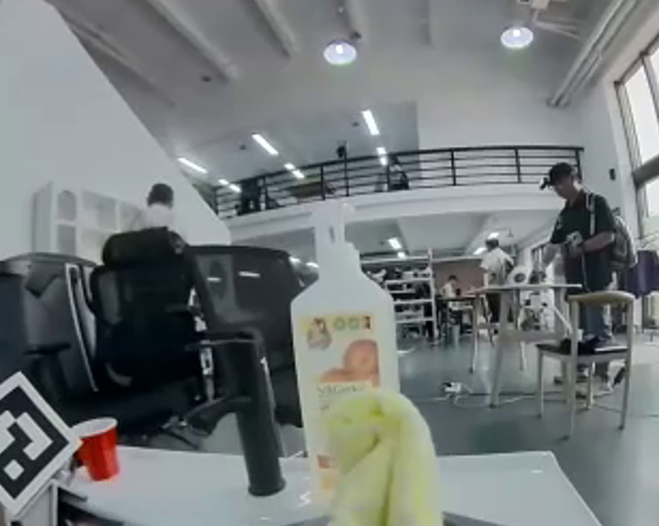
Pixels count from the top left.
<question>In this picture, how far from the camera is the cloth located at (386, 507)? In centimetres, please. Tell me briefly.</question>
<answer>The cloth located at (386, 507) is at a depth of 6.9 cm.</answer>
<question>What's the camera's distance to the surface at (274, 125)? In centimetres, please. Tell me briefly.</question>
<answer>The estimated depth of the surface at (274, 125) from the camera is 640.8 cm.</answer>
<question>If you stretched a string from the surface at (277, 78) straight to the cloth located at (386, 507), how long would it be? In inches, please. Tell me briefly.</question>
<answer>The distance of the surface at (277, 78) from the cloth located at (386, 507) is about 276.6 in.</answer>
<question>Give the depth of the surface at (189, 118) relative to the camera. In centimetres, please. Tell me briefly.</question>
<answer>The range from the camera to the surface at (189, 118) is 633.6 cm.</answer>
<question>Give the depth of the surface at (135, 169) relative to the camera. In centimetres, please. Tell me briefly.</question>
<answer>The camera is separated from the surface at (135, 169) by 339.9 cm.</answer>
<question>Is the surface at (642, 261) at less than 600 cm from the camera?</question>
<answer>Yes.</answer>
